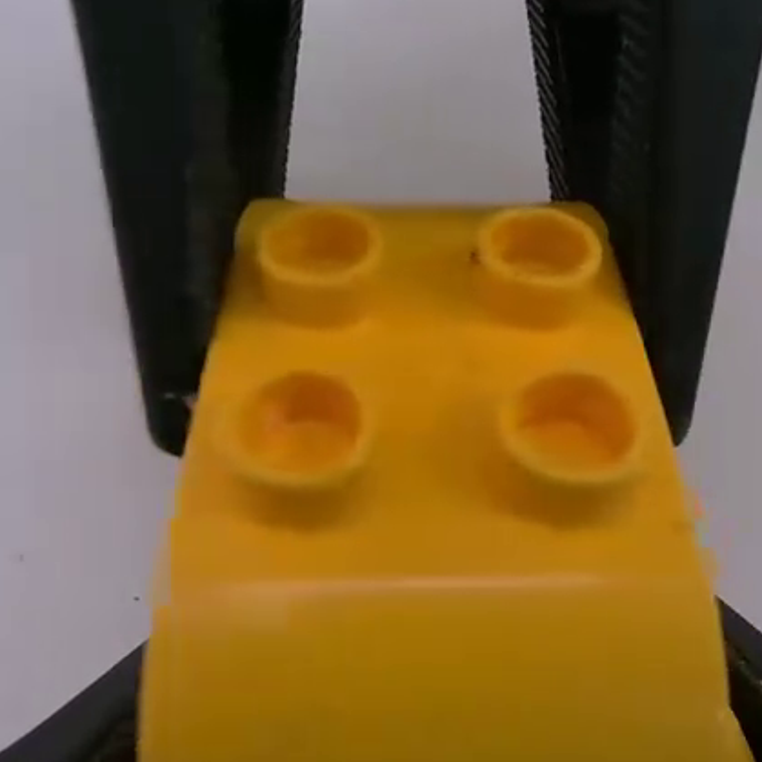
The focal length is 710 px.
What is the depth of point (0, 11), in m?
0.248
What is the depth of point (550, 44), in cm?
9.6
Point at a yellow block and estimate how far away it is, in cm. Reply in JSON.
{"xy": [435, 591], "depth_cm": 4.4}
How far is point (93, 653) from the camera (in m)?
0.103
